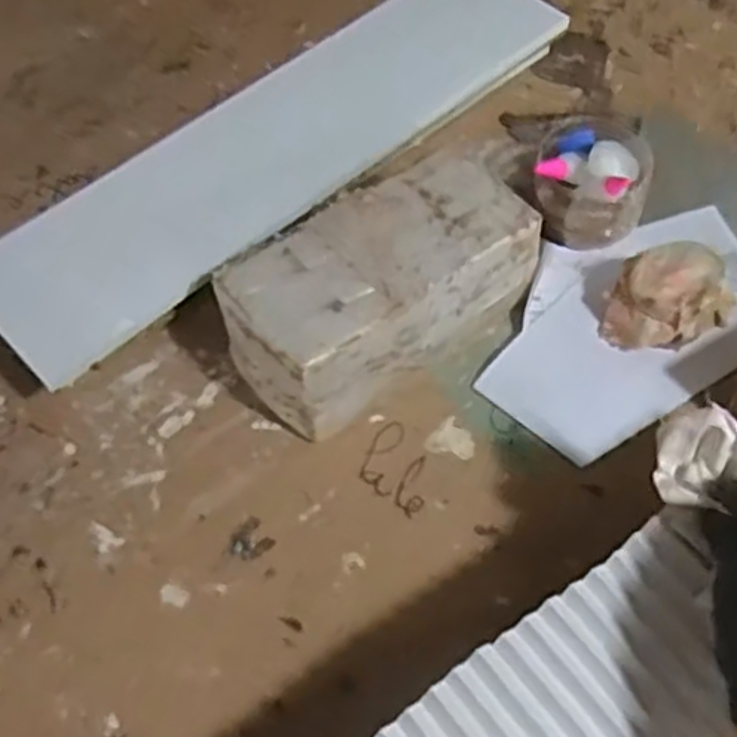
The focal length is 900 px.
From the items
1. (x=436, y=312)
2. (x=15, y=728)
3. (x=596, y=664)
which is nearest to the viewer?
(x=596, y=664)

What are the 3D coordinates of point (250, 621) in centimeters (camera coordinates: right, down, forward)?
(-7.6, 16.3, 58.8)

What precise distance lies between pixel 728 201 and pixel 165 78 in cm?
53.8

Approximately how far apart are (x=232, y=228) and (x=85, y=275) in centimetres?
13.2

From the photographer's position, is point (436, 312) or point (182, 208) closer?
point (436, 312)

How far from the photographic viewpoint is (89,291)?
0.766 metres

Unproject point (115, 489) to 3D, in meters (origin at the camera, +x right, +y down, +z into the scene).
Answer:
(-0.180, 0.086, 0.650)

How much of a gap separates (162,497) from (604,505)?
0.310 metres

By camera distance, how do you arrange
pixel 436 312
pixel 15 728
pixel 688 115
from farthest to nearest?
pixel 688 115 → pixel 436 312 → pixel 15 728

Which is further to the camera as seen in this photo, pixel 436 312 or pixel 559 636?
pixel 436 312

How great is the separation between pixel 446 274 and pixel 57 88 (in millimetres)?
488

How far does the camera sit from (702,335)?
2.222 feet

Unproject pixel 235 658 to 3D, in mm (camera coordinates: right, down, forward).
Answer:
(-83, 182, 572)

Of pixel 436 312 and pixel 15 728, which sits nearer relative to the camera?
pixel 15 728

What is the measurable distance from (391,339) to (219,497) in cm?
16.5

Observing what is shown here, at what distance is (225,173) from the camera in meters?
0.781

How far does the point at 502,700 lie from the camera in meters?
0.457

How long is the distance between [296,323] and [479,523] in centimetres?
18.6

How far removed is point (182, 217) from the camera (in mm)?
781

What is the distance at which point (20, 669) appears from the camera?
22.82 inches

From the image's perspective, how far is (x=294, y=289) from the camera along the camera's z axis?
621mm

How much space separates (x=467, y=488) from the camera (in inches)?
25.04

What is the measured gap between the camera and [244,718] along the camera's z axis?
21.81 inches
